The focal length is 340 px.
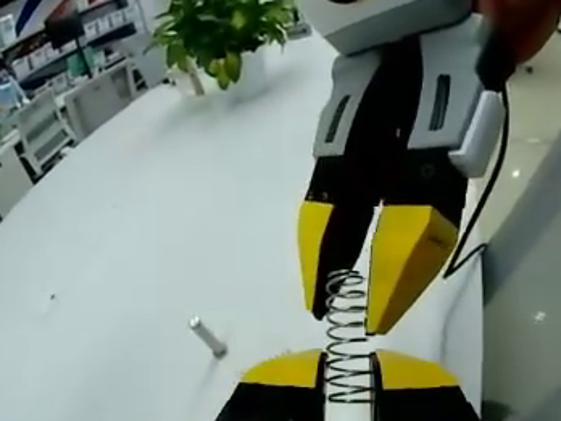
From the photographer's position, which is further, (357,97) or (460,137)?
(357,97)

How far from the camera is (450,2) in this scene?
105 mm

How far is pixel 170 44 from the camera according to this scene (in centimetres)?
78.1

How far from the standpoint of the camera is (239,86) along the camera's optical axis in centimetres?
82.1

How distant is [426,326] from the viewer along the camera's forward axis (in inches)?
10.72

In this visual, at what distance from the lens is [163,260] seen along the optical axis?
17.73 inches

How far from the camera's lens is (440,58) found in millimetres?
117

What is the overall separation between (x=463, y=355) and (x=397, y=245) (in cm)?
20.4

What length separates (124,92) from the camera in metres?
3.02

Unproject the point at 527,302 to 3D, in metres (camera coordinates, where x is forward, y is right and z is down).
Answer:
(0.242, 0.219, 0.088)

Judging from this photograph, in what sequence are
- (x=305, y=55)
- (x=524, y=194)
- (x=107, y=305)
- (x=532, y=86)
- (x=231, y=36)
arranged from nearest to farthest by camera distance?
(x=524, y=194), (x=107, y=305), (x=231, y=36), (x=305, y=55), (x=532, y=86)

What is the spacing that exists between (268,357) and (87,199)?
1.966 ft

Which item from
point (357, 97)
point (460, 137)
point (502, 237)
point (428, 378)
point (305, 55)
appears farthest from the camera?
point (305, 55)

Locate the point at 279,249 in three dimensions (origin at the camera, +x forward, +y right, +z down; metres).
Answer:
(0.405, -0.002, 0.046)

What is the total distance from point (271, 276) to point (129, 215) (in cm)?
33.4

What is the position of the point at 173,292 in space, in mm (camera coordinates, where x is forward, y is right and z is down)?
(398, -135, 99)

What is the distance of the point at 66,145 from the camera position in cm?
247.9

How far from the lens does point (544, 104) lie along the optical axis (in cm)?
190.1

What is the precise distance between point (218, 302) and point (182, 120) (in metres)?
0.65

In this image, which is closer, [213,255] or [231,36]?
[213,255]

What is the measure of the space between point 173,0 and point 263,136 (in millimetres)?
478

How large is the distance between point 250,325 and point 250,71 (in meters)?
0.67
